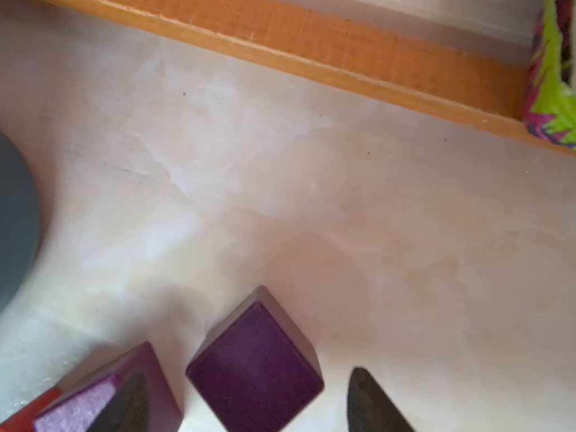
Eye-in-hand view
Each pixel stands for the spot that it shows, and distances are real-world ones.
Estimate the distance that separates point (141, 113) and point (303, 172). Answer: about 66 millimeters
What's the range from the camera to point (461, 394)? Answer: about 142 millimeters
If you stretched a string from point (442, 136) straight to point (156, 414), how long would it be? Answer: about 133 millimeters
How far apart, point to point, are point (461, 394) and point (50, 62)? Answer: about 192 millimeters
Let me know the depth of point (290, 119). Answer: about 141 millimeters
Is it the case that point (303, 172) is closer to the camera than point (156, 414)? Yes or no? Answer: no
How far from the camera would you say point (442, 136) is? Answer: about 143 millimeters
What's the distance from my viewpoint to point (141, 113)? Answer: about 138 millimeters
